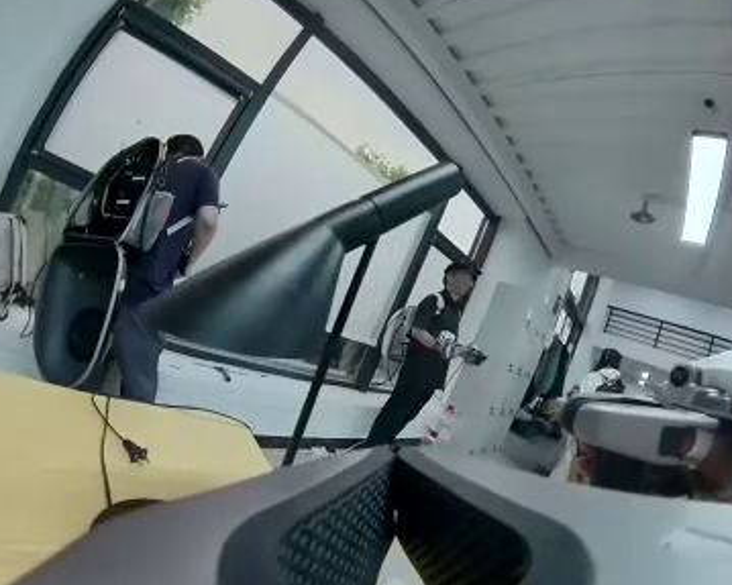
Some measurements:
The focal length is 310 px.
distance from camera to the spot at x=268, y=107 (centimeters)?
Approx. 163.1 cm

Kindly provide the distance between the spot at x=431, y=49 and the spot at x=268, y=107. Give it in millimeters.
Approx. 1095 mm

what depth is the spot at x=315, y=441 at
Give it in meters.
Approx. 2.016 m

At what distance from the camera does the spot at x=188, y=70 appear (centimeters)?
Approx. 130.4 cm

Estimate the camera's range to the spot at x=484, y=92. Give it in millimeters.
Approx. 2002 mm

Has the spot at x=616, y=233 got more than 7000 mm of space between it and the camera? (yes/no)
No

